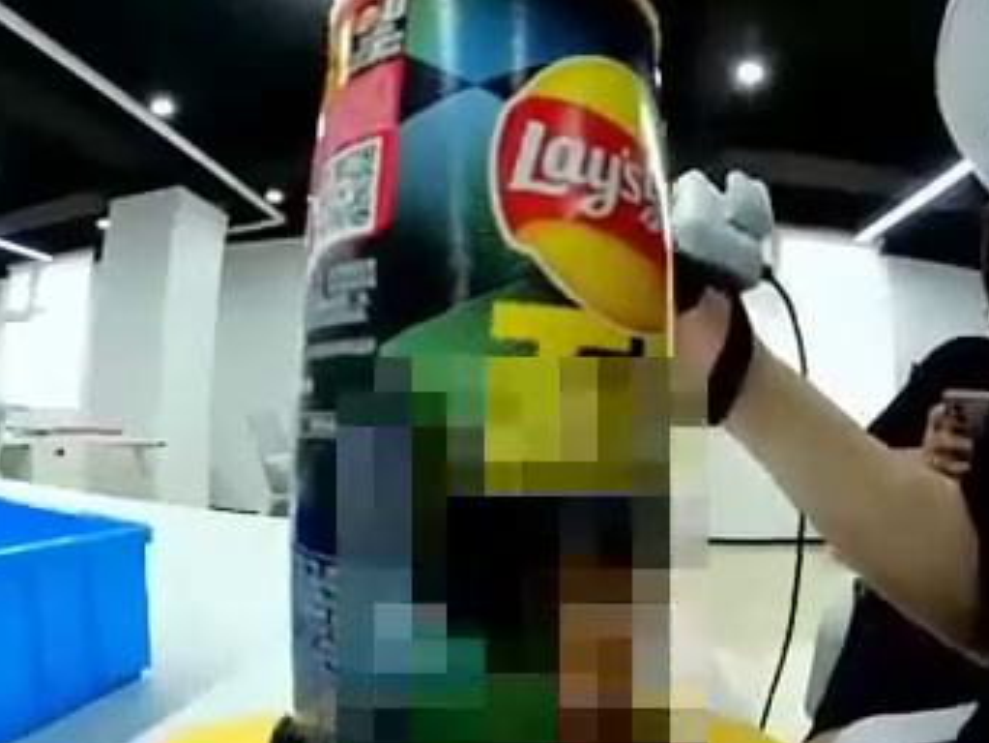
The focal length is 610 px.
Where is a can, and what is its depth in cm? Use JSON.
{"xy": [482, 518], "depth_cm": 7.5}
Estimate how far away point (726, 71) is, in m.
2.62
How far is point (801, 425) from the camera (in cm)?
35.2
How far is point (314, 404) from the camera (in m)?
0.09
